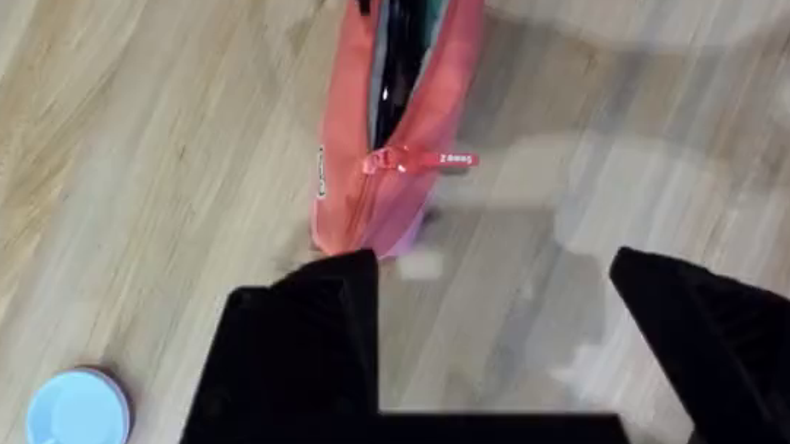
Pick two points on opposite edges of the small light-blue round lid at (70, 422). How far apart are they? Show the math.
Physical size: about 8.6 cm
Edge pixels: (25, 422), (132, 422)
Size in the image = 132 - 25 = 107 px
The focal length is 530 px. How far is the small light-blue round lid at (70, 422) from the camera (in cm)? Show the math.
Distance = focal length * physical size / size in the image = 530 * 8.6 / 107 = 42.6 cm
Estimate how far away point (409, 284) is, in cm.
40.5
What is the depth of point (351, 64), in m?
0.36
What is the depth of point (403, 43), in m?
0.38
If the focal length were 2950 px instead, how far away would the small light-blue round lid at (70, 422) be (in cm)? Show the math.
Distance = focal length * physical size / size in the image = 2950 * 8.6 / 107 = 237.1 cm
